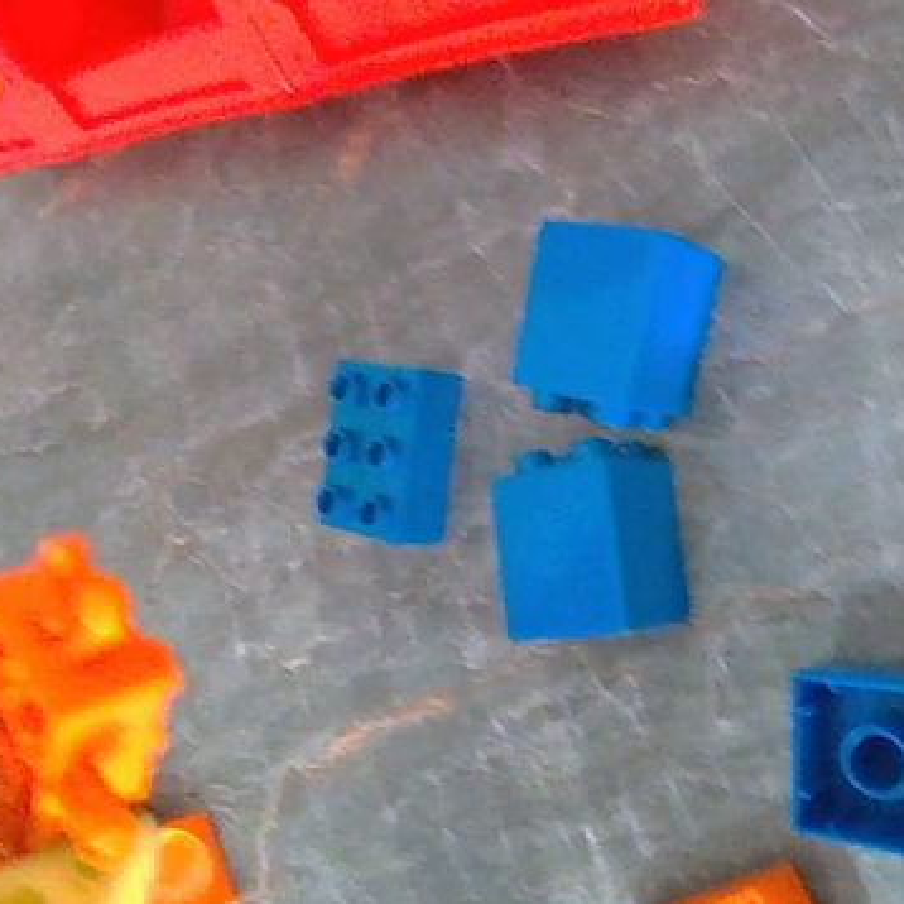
- Which direction and how far sideways to align the fingertips with the blue brick at (622, 294) in centimeters? Digits only. Count right as positive.
= 3.1
- Along the approach axis, how far is the blue brick at (622, 294) ahead of the jaws in centimeters? Digits only.
= 13.5
- what sideways move puts the gripper in line with the blue lego at (392, 433) in centimeters? Digits only. Use signs: + is right.
= -2.3
- Report the distance the blue lego at (392, 433) lies ahead of the fingertips along the gripper's heading. Give it in centimeters. Digits only.
= 17.2
- Is the orange lego at (71, 695) leftwards compared to the claw? (yes/no)
= Yes.
- What advance is still needed to bring the fingertips level with the orange lego at (71, 695) in centimeters? Digits only.
= 4.8
